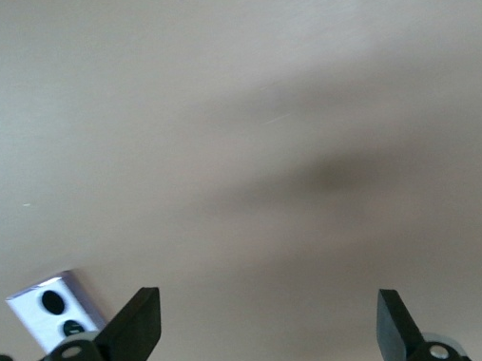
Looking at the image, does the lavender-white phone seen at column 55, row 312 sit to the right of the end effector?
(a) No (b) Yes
(a) No
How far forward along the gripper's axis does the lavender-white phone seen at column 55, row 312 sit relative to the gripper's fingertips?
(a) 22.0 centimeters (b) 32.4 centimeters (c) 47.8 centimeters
(a) 22.0 centimeters
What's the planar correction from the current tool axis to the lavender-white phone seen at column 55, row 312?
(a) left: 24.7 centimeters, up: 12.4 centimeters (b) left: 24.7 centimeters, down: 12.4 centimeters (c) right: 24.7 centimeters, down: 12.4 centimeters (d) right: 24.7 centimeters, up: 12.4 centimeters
(b) left: 24.7 centimeters, down: 12.4 centimeters
